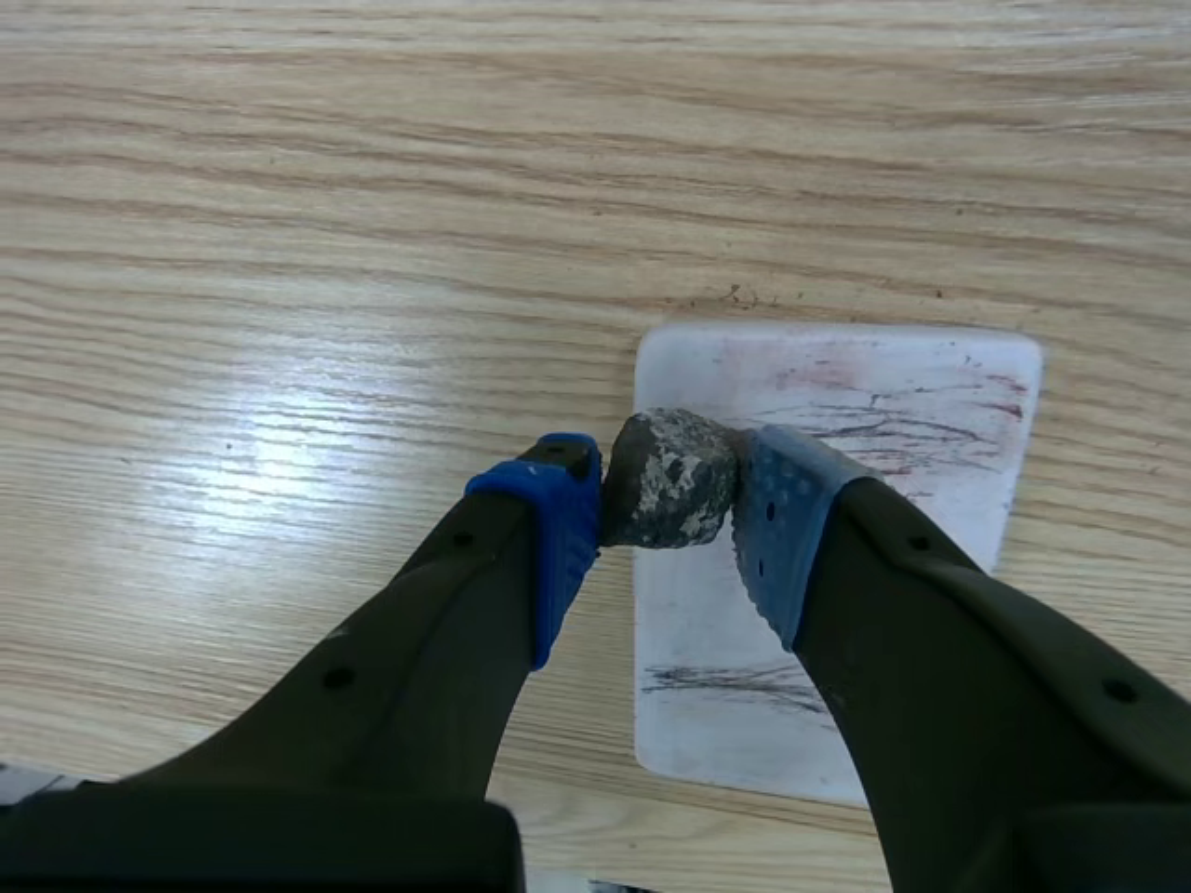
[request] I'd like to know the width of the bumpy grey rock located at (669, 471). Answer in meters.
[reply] It's about 0.023 m across.
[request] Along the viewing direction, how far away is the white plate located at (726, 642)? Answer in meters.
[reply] I'd estimate 0.138 m.
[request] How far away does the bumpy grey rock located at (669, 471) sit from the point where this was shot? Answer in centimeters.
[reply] Roughly 12.4 cm.
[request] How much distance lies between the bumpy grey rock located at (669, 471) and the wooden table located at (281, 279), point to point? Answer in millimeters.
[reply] I get 82 mm.
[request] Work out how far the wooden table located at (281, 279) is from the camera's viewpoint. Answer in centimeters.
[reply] Estimated at 13.8 cm.
